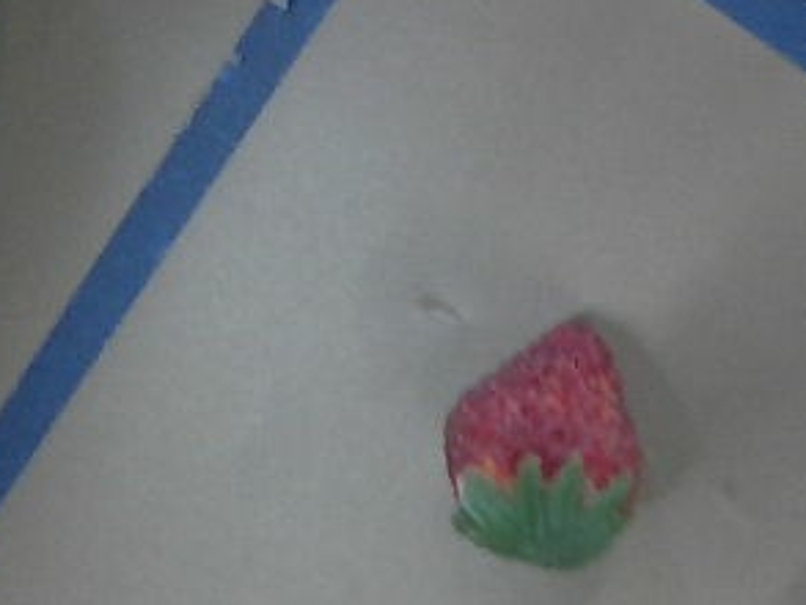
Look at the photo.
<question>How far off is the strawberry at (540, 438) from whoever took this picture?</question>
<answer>Approximately 7.5 in.</answer>
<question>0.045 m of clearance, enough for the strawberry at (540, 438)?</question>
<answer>yes</answer>
